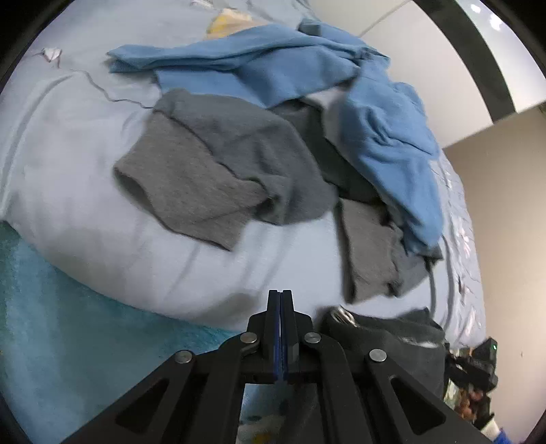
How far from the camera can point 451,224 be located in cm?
57.6

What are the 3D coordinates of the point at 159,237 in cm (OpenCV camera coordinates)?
(-7.9, -0.1, 12.6)

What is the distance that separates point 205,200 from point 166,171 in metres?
0.036

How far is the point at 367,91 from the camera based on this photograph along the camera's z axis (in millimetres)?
187

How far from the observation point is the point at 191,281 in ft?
0.471

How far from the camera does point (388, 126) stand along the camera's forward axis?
184mm

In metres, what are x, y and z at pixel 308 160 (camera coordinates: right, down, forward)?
(0.029, -0.071, 0.178)

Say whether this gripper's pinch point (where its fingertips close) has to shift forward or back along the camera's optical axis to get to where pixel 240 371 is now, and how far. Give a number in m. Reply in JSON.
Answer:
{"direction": "back", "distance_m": 0.070}

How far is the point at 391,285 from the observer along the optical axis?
23.6cm

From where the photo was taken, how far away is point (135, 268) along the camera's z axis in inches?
4.95

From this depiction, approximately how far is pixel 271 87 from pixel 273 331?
0.247m

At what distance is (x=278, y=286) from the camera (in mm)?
176

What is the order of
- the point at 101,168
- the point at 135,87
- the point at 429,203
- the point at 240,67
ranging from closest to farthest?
the point at 101,168, the point at 135,87, the point at 240,67, the point at 429,203

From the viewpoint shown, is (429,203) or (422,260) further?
(422,260)

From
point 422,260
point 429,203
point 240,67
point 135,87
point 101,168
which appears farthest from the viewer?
point 422,260

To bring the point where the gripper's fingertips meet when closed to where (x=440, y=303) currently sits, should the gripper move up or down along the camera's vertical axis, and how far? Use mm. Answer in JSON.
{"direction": "down", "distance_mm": 113}

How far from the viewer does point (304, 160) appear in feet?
0.573

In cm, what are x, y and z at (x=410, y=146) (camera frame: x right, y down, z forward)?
(16.3, -11.4, 19.8)

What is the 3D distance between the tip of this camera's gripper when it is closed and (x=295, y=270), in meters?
0.056

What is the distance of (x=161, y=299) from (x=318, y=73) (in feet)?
0.933

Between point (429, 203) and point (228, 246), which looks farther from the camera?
point (429, 203)

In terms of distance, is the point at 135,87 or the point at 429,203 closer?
the point at 135,87

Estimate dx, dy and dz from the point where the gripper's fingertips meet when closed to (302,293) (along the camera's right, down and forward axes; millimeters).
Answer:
(24, 13, 54)

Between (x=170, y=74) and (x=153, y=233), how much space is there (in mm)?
174

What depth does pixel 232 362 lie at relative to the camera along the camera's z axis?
0.199ft

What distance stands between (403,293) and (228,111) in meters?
0.299

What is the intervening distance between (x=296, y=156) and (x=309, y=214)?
5.3 cm
